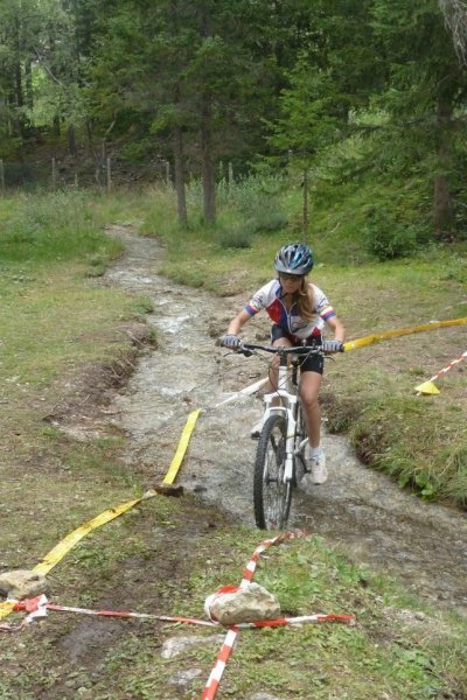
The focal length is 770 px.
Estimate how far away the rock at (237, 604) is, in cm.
353.7
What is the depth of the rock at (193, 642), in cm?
340.4
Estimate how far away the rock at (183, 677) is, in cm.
312.5
